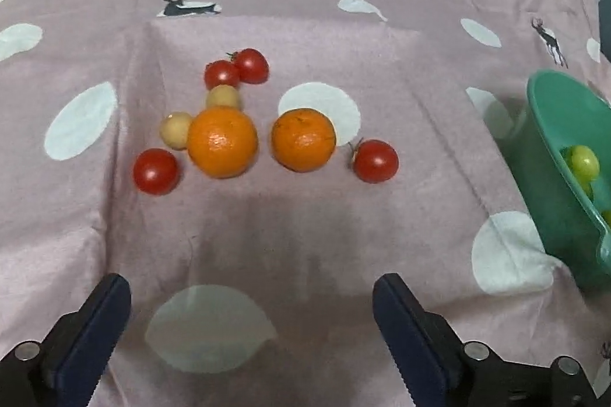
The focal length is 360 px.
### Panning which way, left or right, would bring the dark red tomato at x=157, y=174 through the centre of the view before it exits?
left

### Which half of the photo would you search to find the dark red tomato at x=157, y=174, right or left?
left

